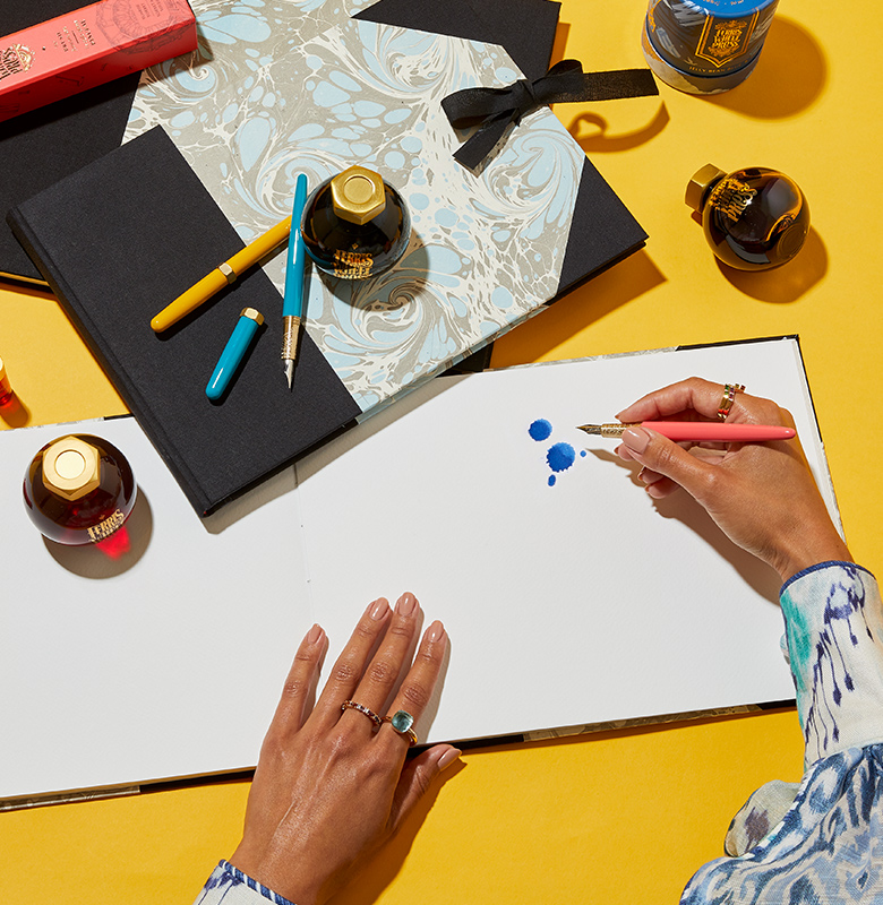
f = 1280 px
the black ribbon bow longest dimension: 12.6cm
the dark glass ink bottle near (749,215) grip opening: 6.4cm
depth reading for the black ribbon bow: 79.0cm
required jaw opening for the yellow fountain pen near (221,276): 1.3cm
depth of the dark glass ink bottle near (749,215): 77.7cm
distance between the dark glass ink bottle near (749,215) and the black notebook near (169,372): 36.1cm
